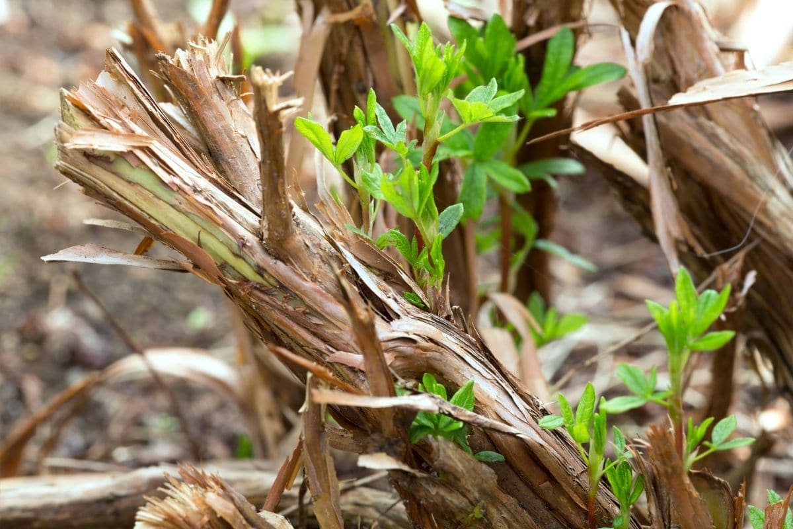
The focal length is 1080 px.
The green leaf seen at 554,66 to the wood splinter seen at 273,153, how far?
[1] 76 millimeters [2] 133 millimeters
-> 2
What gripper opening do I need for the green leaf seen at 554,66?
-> 7 millimeters
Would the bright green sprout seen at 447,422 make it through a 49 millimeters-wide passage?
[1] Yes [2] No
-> 1
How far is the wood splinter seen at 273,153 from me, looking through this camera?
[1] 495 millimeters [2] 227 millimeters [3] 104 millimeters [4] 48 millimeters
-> 2
